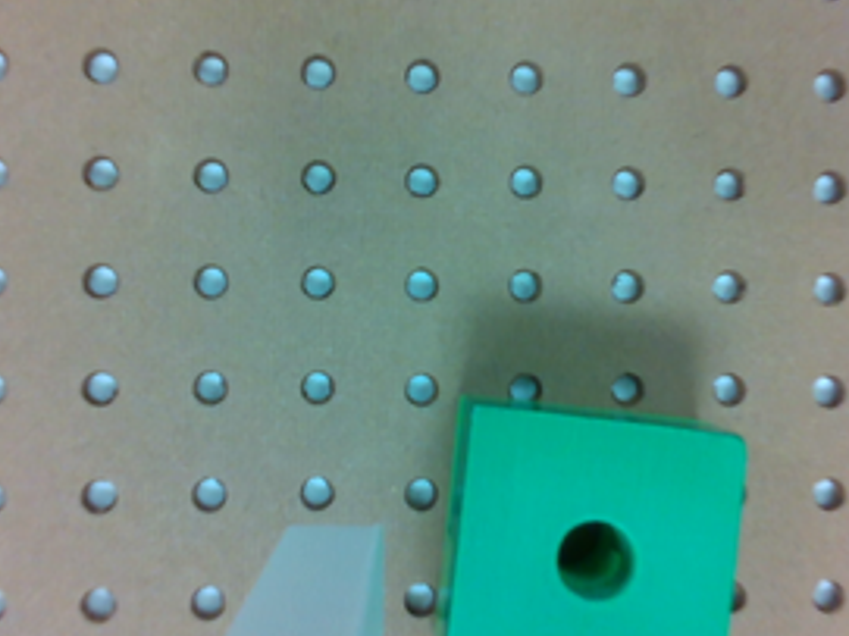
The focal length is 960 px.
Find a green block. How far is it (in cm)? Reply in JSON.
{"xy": [618, 590], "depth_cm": 20.6}
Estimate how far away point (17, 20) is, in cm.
22.6
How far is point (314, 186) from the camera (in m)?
0.23
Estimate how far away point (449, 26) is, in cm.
23.3
